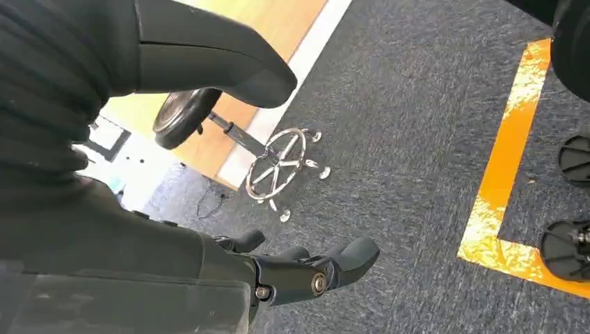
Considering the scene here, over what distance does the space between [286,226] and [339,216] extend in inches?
8.70

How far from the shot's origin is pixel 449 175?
0.694m

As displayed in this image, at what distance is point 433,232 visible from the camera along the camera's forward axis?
0.657 meters

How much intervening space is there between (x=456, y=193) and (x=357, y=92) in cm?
55.5

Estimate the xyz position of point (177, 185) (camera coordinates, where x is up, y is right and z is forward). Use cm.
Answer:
(-11.4, -81.2, 207.7)

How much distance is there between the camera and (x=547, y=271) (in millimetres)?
494

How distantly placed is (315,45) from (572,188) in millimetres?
1206

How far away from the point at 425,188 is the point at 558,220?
0.853 feet

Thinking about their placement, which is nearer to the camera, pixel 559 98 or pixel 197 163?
pixel 559 98

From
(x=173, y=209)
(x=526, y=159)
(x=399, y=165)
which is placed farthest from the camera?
(x=173, y=209)

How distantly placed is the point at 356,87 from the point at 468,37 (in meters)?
0.377

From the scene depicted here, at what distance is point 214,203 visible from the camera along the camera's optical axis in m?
1.480

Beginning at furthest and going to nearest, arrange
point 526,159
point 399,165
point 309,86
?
1. point 309,86
2. point 399,165
3. point 526,159

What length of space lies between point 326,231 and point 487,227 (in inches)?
16.23

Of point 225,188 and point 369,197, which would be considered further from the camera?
point 225,188

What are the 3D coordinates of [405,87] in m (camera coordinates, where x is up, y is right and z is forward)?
(0.253, 0.342, 0.929)

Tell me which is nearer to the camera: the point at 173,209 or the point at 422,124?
the point at 422,124

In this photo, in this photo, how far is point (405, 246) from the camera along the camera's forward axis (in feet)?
2.255

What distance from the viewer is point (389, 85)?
98.1 centimetres

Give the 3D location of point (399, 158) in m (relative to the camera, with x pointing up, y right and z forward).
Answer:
(0.029, 0.283, 0.820)

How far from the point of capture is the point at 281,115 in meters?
1.443

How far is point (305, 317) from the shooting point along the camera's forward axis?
2.559 feet

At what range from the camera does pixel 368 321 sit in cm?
66.1
